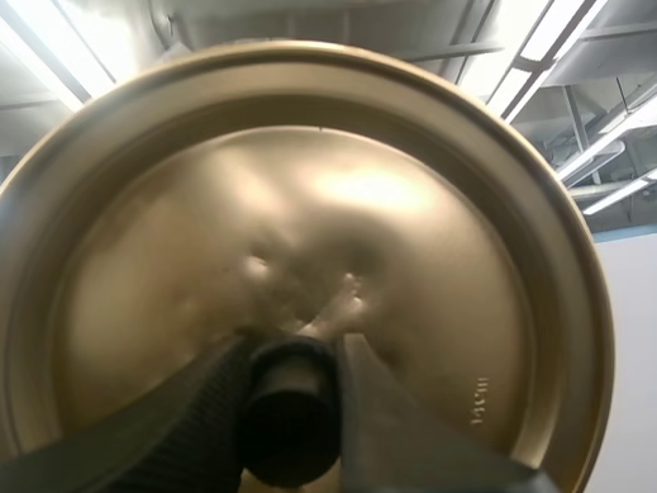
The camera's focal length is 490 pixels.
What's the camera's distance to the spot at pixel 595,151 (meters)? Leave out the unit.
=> 3.208
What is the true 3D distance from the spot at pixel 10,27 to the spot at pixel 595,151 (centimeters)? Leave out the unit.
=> 323.2
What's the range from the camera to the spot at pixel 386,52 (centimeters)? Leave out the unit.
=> 218.2
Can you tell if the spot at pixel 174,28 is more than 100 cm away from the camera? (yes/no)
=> Yes.
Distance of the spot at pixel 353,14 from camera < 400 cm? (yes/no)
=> Yes.
